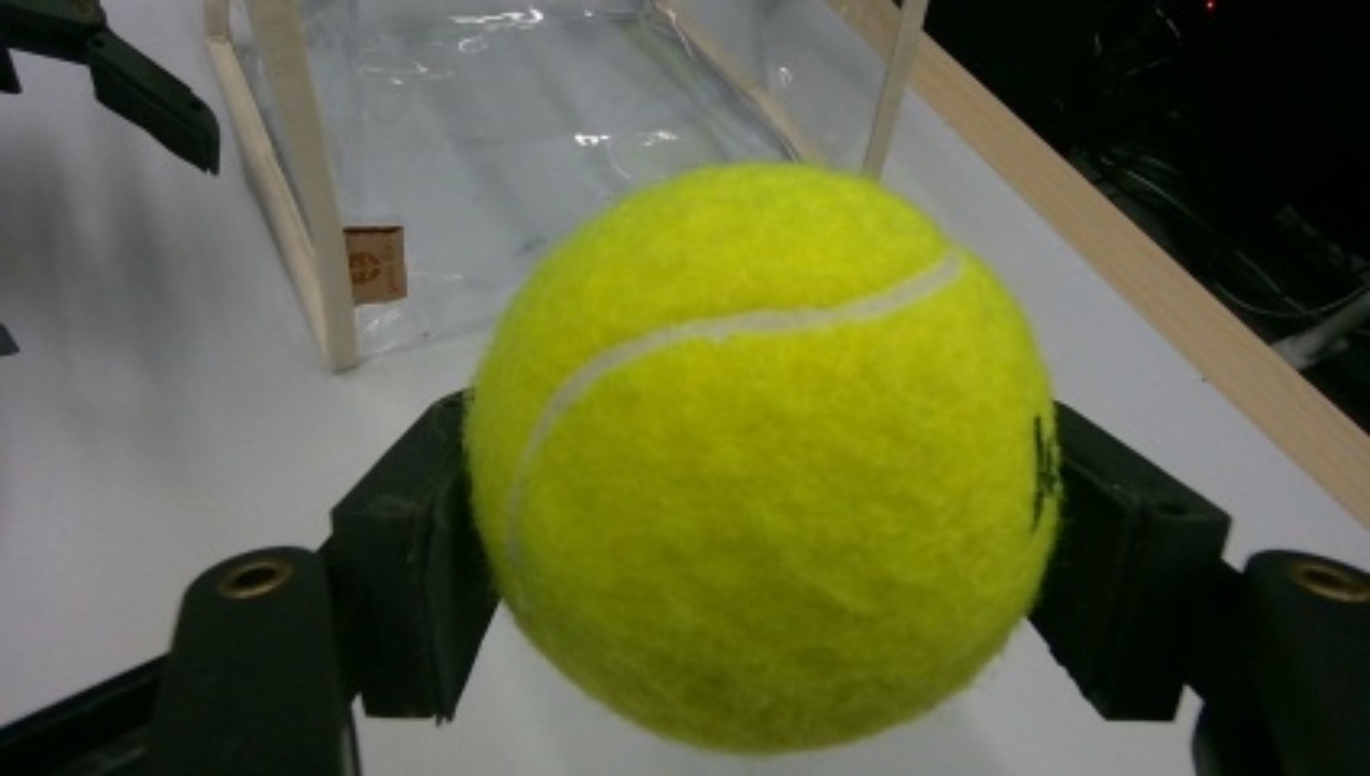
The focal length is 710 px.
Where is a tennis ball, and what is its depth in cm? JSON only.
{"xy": [764, 421], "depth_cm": 5.7}
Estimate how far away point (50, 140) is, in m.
0.28
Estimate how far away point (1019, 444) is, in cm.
6.4
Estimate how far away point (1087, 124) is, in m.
1.61
